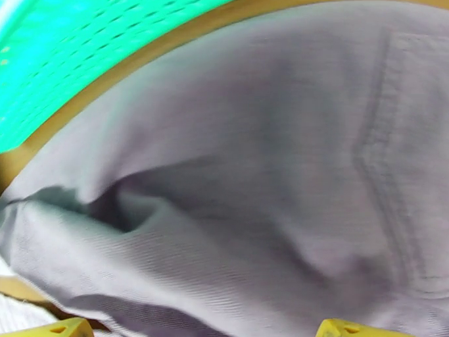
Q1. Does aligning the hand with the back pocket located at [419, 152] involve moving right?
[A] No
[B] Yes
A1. [B]

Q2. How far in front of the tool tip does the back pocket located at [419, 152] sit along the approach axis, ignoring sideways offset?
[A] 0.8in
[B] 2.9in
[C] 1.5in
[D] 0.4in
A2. [C]

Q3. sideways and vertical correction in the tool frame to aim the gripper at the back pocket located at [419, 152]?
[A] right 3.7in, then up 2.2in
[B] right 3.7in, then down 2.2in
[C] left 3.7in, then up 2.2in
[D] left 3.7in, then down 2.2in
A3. [A]

